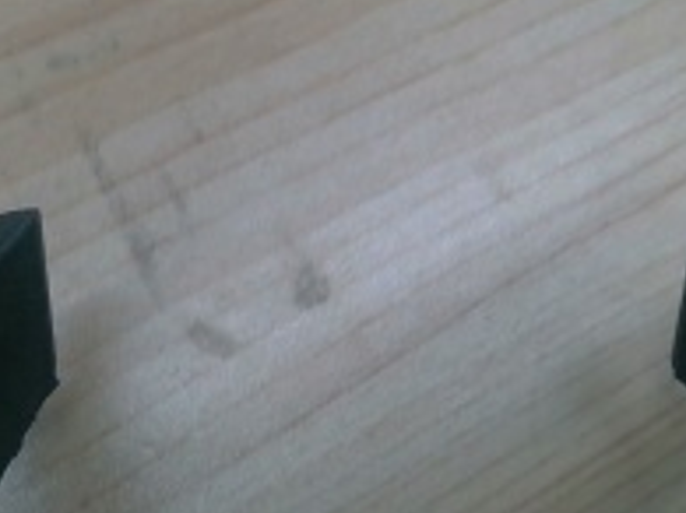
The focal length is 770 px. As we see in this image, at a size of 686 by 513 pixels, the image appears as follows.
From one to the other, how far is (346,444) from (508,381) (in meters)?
0.026

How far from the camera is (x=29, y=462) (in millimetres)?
109

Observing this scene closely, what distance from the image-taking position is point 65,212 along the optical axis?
0.395 ft

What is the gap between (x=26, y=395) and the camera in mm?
84

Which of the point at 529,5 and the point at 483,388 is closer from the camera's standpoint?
the point at 483,388

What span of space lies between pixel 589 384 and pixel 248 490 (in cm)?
5.3

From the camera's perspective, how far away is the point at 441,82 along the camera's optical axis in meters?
0.133

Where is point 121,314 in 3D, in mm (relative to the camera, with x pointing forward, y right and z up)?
(117, -34, -9)

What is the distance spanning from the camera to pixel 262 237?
122 mm

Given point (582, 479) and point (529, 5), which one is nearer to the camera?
point (582, 479)

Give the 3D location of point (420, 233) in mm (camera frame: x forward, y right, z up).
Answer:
(124, 12, 4)

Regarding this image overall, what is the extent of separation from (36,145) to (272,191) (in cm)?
4.0

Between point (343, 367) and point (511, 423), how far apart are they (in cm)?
2.6

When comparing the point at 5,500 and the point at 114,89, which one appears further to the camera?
the point at 114,89

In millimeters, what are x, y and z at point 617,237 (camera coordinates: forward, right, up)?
(127, 44, 3)

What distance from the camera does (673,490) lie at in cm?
11.7

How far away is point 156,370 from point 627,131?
87 mm

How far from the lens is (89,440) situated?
0.363 feet

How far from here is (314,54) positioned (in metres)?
0.133

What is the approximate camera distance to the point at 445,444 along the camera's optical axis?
0.379ft

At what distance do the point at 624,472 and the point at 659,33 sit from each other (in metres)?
0.077
